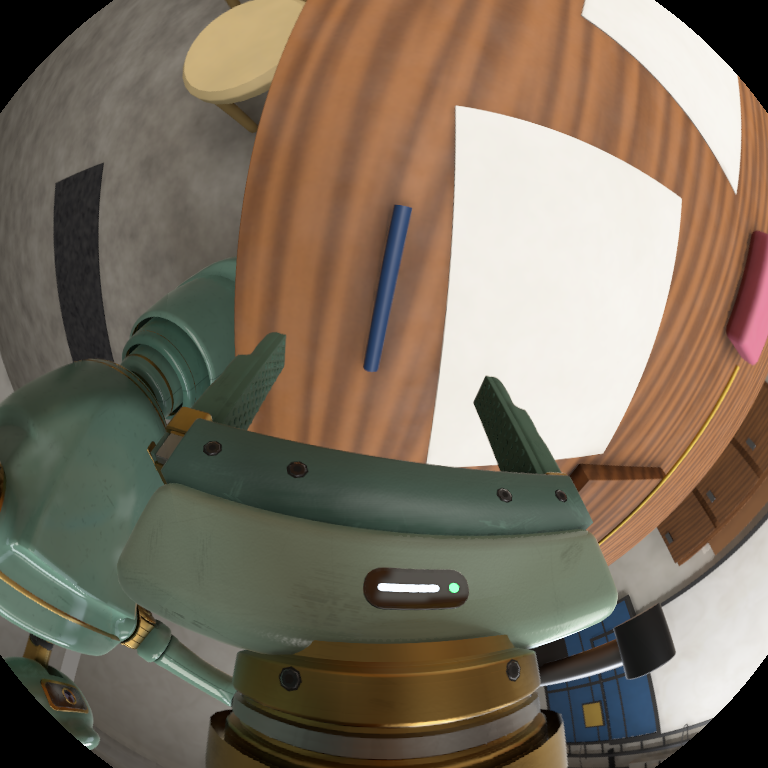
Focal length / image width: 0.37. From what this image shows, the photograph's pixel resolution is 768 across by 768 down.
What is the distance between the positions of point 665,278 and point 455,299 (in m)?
0.304

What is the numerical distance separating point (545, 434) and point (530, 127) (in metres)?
0.370

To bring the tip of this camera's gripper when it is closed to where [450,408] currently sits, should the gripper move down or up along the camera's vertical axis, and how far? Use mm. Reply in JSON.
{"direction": "down", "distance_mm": 36}

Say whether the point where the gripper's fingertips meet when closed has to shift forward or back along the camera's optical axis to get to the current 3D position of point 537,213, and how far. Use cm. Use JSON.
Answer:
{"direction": "forward", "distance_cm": 5.2}

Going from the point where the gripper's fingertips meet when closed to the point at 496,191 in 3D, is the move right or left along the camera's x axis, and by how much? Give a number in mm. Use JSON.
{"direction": "right", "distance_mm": 99}

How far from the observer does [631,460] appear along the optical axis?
15.65 inches

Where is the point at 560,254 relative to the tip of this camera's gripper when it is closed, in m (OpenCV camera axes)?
(0.175, -0.121, 0.071)

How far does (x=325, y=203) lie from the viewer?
0.210 meters

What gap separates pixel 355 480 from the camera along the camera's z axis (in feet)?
0.194

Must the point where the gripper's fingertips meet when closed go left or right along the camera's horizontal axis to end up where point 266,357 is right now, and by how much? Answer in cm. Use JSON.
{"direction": "left", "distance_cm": 5.3}

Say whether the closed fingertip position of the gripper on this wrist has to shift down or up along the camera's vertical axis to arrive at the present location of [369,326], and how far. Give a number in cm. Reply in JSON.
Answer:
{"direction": "up", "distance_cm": 4.9}

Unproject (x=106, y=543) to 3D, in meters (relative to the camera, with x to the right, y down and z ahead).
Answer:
(-0.391, 0.225, 0.212)

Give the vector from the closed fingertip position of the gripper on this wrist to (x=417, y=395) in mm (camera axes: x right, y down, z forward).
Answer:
(36, 20, 163)

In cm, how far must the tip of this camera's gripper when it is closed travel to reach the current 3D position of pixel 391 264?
12.0

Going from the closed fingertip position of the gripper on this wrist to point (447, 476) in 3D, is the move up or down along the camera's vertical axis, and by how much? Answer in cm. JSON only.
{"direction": "down", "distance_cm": 3.0}

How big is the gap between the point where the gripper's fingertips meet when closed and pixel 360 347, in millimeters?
138

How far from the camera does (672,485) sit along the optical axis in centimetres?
48.7

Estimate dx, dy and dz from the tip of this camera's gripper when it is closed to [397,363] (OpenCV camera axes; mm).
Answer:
(13, -14, 142)

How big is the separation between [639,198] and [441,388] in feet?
1.103

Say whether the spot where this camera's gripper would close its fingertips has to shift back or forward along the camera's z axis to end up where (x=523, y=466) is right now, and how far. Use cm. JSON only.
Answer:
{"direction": "back", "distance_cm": 5.1}
